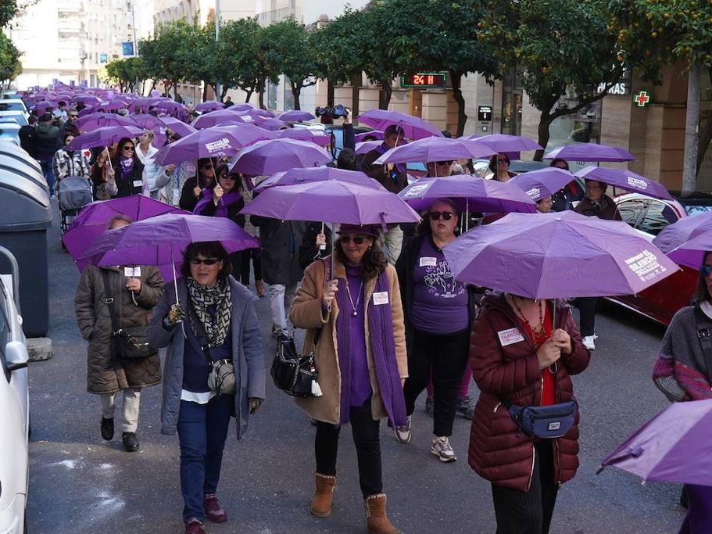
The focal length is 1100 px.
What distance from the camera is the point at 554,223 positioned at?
473 centimetres

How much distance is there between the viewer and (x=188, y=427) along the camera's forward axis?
19.4ft

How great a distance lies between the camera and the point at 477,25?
25376mm

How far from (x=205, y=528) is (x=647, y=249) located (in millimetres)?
3001

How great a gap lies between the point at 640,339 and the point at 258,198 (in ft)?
20.1

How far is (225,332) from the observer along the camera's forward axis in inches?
235

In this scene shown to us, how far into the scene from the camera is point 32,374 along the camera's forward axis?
9.64 m

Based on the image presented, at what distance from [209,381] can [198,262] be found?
25.3 inches

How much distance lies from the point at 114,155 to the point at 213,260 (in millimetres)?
10844

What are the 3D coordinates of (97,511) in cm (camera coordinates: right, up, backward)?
(-151, -143, -644)

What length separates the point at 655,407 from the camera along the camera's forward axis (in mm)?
8837

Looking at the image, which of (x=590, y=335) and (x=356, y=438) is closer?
(x=356, y=438)

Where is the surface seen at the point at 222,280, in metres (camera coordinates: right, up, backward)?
(-0.74, -0.07, -6.07)

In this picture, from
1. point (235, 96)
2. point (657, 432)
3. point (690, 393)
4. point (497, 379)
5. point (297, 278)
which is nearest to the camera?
point (657, 432)

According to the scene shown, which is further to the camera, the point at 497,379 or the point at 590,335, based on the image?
the point at 590,335

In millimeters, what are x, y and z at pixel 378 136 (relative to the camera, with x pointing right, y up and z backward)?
(365, 2105, -17680)

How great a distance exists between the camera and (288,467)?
7.29 m

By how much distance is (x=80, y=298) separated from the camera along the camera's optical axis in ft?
24.1

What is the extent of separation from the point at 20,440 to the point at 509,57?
18.6 meters

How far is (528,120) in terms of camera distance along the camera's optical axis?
3180 centimetres

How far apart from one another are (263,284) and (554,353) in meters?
8.31

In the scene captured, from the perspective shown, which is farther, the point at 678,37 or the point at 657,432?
the point at 678,37

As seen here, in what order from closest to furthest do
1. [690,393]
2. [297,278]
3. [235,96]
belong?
[690,393]
[297,278]
[235,96]
